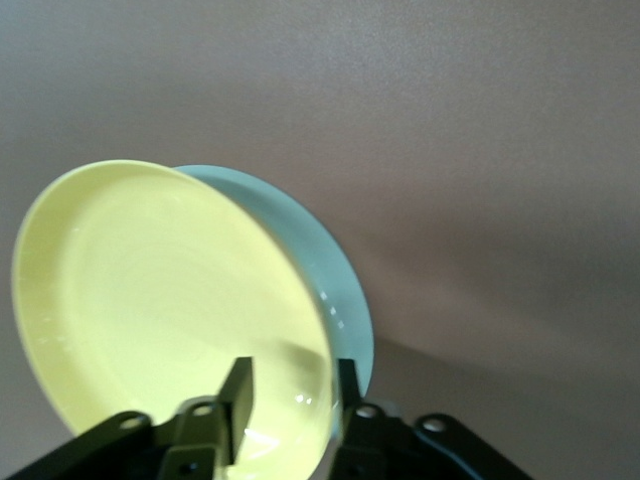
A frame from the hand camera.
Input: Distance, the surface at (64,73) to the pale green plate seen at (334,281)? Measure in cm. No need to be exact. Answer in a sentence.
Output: The surface at (64,73) and the pale green plate seen at (334,281) are 18 centimetres apart.
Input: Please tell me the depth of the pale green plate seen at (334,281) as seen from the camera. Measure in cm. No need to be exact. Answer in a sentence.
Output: The depth of the pale green plate seen at (334,281) is 18 centimetres.
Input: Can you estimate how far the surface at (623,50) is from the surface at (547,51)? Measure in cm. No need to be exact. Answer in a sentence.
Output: The estimated distance from the surface at (623,50) to the surface at (547,51) is 2 centimetres.
